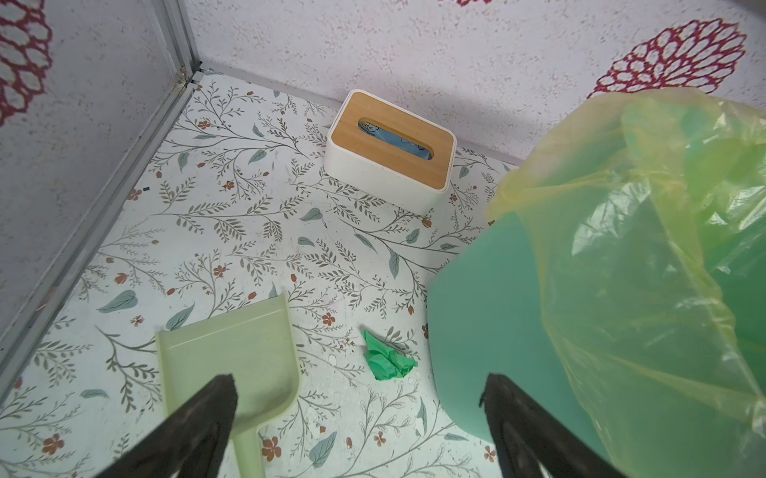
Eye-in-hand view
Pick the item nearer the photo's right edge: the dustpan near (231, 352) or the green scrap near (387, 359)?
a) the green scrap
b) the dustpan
a
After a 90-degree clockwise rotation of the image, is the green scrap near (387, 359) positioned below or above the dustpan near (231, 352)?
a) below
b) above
a
